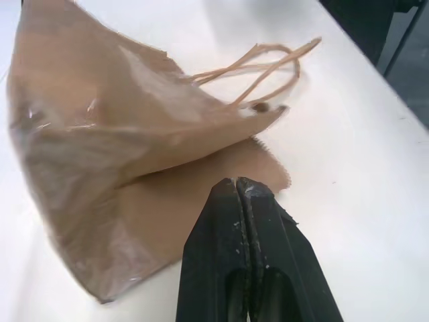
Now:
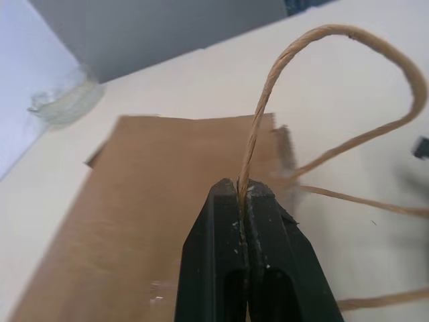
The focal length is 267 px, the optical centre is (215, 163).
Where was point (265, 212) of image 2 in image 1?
on the gripper
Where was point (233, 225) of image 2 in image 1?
on the gripper
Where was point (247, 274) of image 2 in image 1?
on the gripper
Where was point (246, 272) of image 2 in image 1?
on the gripper
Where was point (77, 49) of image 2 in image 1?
out of view
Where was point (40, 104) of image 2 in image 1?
out of view
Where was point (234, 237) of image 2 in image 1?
on the gripper
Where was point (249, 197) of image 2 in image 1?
on the gripper
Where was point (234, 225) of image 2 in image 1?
on the gripper
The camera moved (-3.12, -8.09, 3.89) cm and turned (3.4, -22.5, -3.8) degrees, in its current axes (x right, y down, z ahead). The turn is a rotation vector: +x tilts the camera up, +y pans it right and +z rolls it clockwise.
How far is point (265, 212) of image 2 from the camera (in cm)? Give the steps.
In image 1: it moves with the camera, so can't triangulate
Depth by eye: about 7.1 cm
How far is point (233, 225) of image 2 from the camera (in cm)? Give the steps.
In image 1: it moves with the camera, so can't triangulate
Depth by eye: about 6.7 cm
